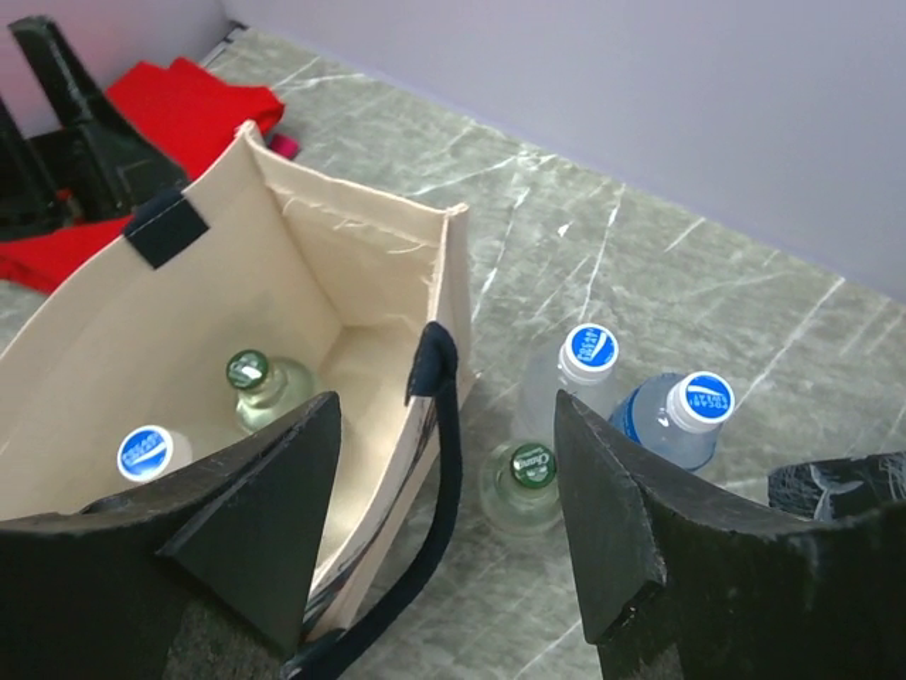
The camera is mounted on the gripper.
If the box drawn around the green-capped bottle at <517, 485> is expanded until it covers the blue-capped bottle at <674, 414> too, which vertical edge of the box stays where it was, the left or right one?
Left
If the image centre were the origin and the x-axis pointed right, would the canvas bag at <278, 258>'s x value be negative or positive?
Negative
